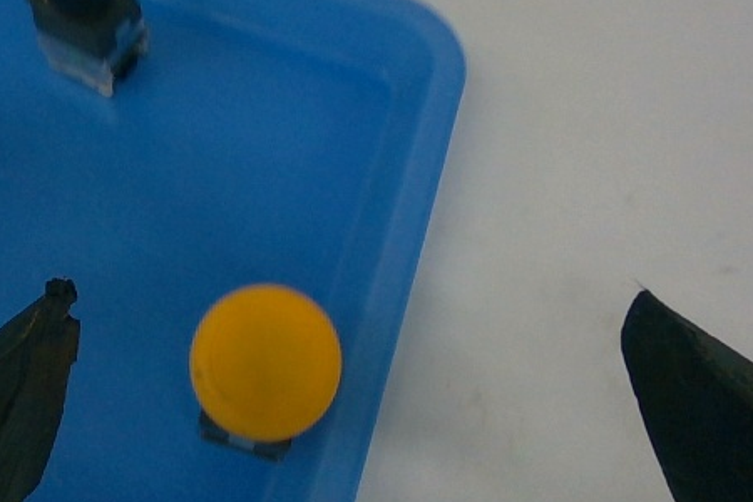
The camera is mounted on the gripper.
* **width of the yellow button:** 37 mm
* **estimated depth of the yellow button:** 168 mm
